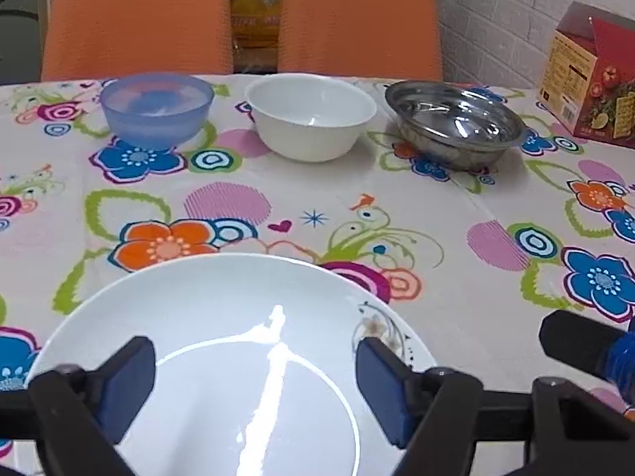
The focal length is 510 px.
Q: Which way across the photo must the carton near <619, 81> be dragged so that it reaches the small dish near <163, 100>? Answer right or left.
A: Left.
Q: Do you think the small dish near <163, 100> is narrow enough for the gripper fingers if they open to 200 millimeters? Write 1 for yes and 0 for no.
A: 1
